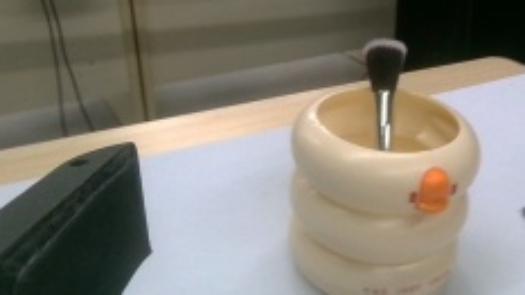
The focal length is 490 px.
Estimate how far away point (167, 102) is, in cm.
170.7
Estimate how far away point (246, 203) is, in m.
0.344
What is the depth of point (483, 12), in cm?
151.4
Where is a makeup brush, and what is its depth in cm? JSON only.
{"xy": [384, 50], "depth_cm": 28.1}
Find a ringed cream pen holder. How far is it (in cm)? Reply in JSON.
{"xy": [377, 201], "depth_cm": 22.9}
